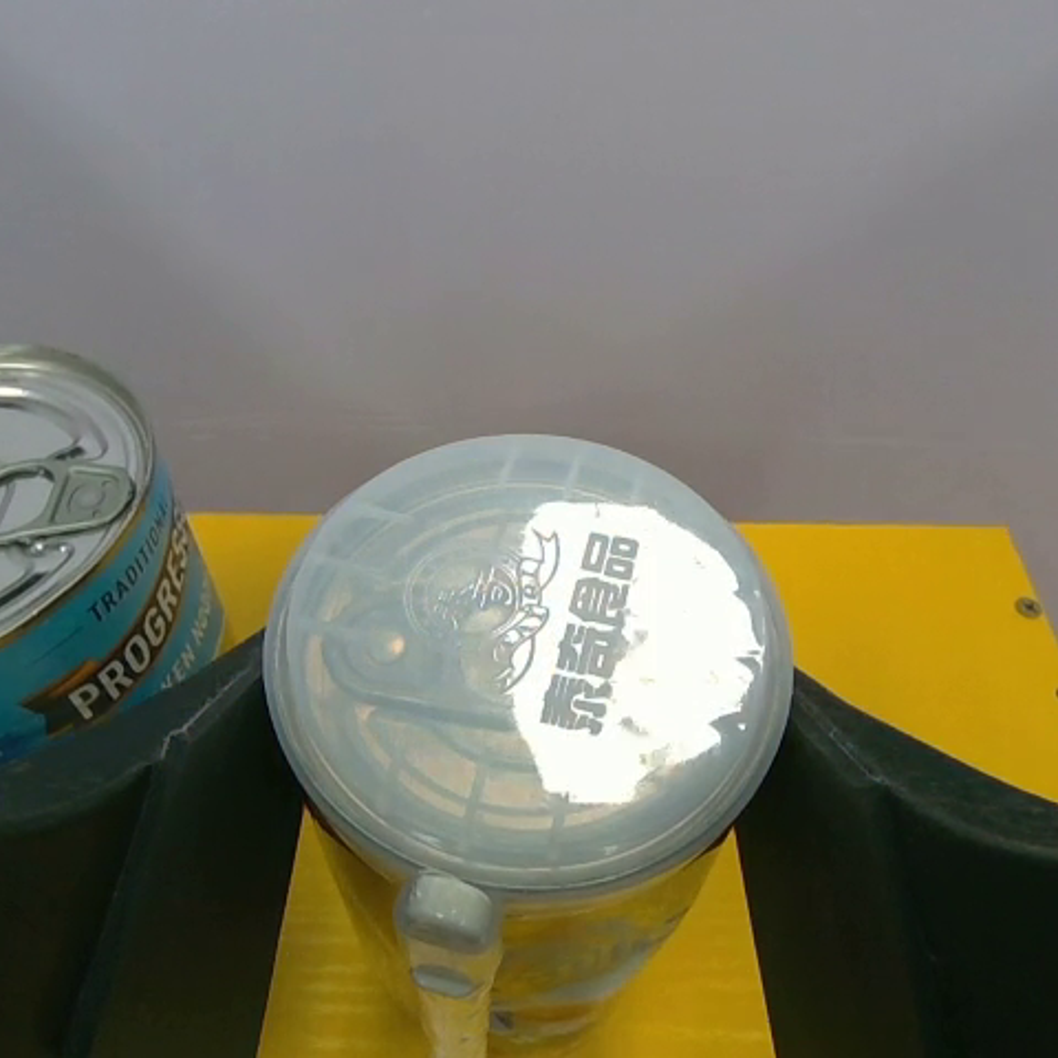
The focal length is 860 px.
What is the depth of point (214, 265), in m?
0.412
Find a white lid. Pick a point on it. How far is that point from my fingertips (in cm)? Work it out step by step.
Where the fingertips would meet: pixel (525, 644), depth: about 14.9 cm
White lid: pixel (527, 644), depth: about 10.3 cm
Ahead = object depth - fingertip depth = 10.3 - 14.9 = -4.6 cm
Right of the fingertips: about 0.1 cm
Down from the fingertips: about -0.6 cm
Distance = sqrt(ahead^2 + right^2 + down^2) = sqrt((-4.6)^2 + 0.1^2 + (-0.6)^2) = 4.6 cm
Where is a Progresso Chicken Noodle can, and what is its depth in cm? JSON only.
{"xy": [14, 589], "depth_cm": 14.9}
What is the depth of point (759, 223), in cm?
39.4
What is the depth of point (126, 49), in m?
0.339
